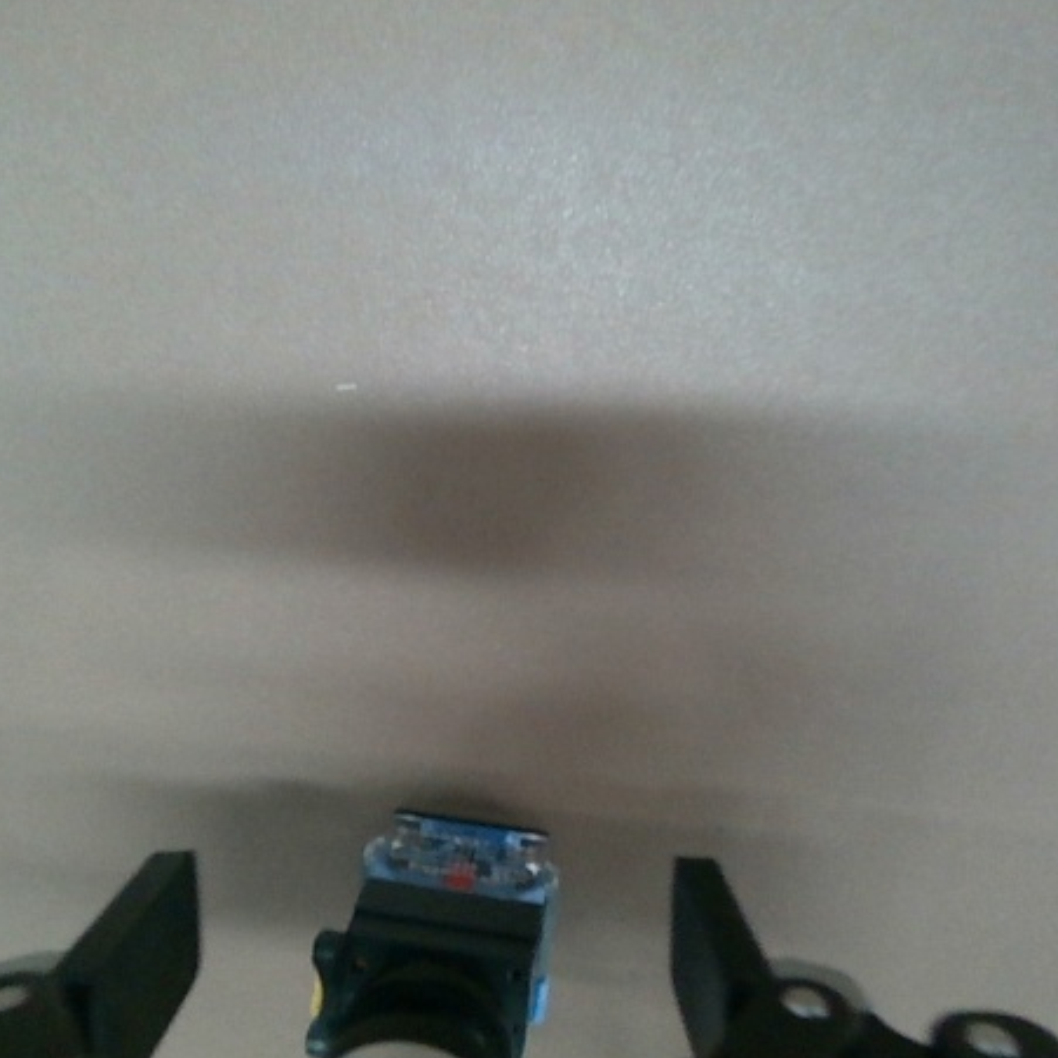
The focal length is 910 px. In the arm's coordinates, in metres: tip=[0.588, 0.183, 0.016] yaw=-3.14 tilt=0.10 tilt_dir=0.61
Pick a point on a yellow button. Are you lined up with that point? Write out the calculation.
Yellow button: pixel (442, 979)
Spot straight below the gripper: (443, 890)
Offset right in the image: about 0.003 m
Offset up in the image: about -0.002 m
Image right, in the arm's axes = (cos(yaw), sin(yaw)) = (cos(-3.14), sin(-3.14)) = (-1.000, -0.002)
Image up, in the arm's axes = (-sin(yaw), cos(yaw)) = (0.002, -1.000)
Move = offset right * image right + offset up * image up = 0.003 * (-1.000, -0.002) + (-0.002) * (0.002, -1.000) = (-0.003, 0.002) m
Goal = tip + move = (0.588, 0.183) + (-0.003, 0.002) = (0.585, 0.185) m
Distance to move = sqrt((-0.003)^2 + 0.002^2) = 0.004 m
Lined up (within 0.02 m)? 0.004 < 0.02, so yes
